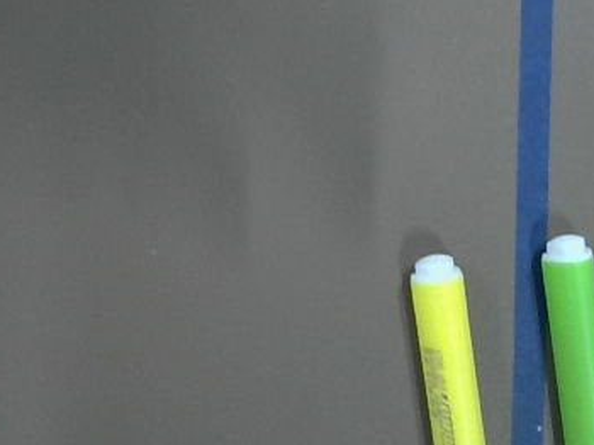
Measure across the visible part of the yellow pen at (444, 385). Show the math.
Physical size: about 1.7 cm
Edge pixels: (426, 388), (476, 381)
Apparent size = sqrt((476 - 426)^2 + (388 - 381)^2) = 50 px
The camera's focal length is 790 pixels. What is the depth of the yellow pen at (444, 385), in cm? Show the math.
Depth = focal length * physical size / apparent size = 790 * 1.7 / 50 = 26.9 cm
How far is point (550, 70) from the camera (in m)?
0.271
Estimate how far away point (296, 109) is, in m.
0.261
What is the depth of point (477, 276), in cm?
26.8
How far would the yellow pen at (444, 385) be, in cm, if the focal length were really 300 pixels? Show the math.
Depth = focal length * physical size / apparent size = 300 * 1.7 / 50 = 10.2 cm
